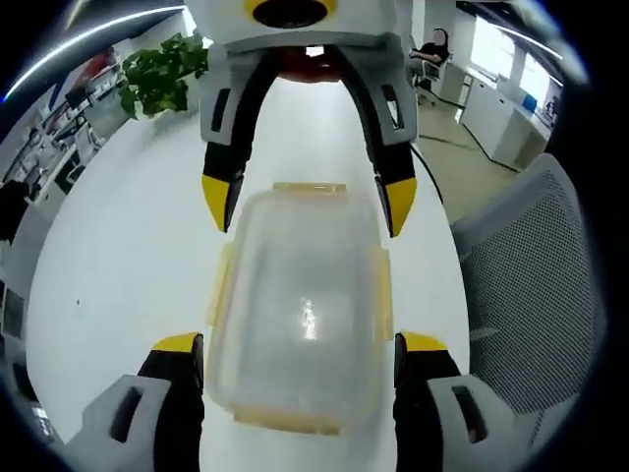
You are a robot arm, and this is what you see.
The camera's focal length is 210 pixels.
How far away from the viewer does the spot at pixel [234, 225] sit? Report lengths in cm. Format: JSON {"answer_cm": 24.2}
Estimate the distance that separates the spot at pixel [234, 225] and the spot at pixel [302, 167]. Report lengths in cm. Format: JSON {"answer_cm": 12.6}
Depth of the spot at pixel [436, 341] from the viewer? Report lengths in cm. Format: JSON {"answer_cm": 8.2}
If you measured from the camera, would the spot at pixel [451, 320] or the spot at pixel [364, 180] be closer? Format: JSON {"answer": "spot at pixel [451, 320]"}
From where the camera stands, is the spot at pixel [302, 167] or the spot at pixel [213, 382] closer? Format: JSON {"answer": "spot at pixel [213, 382]"}
